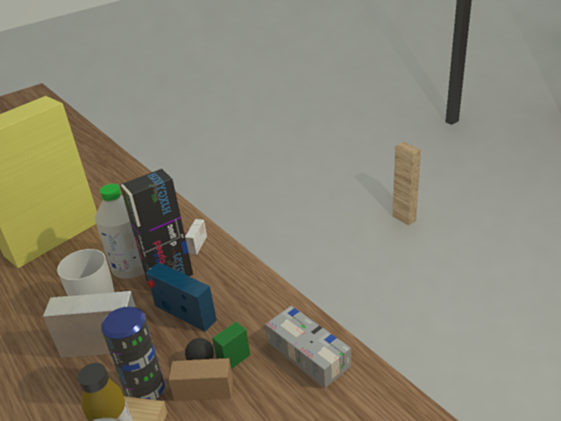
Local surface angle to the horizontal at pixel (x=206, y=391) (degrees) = 90
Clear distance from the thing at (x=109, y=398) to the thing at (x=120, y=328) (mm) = 41
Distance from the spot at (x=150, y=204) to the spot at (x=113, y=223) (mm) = 92
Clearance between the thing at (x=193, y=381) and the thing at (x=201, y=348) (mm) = 12
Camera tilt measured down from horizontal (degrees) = 35
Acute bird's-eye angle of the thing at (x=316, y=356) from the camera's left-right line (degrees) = 48
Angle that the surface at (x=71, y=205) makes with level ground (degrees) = 90
